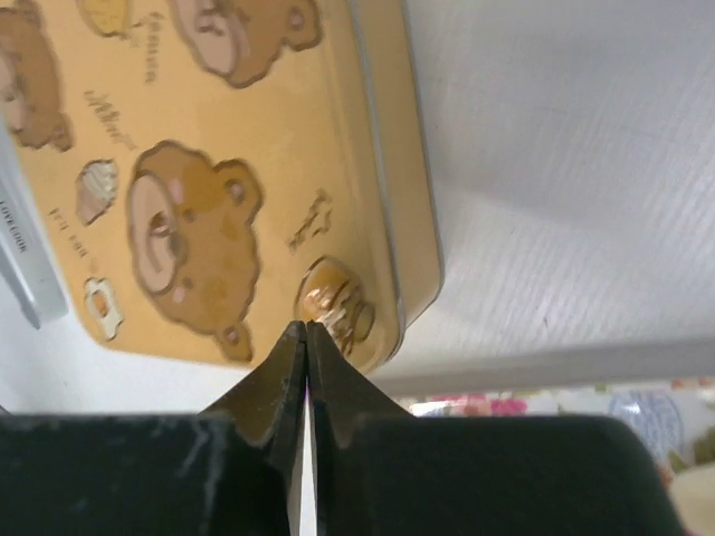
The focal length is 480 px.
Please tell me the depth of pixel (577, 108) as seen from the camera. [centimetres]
about 16.2 cm
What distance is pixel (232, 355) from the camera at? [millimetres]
about 190 mm
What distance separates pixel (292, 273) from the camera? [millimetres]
about 162 mm
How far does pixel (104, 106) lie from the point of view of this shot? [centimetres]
about 17.6 cm
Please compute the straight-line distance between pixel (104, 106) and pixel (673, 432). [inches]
about 9.6 in
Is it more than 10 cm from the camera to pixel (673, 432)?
yes
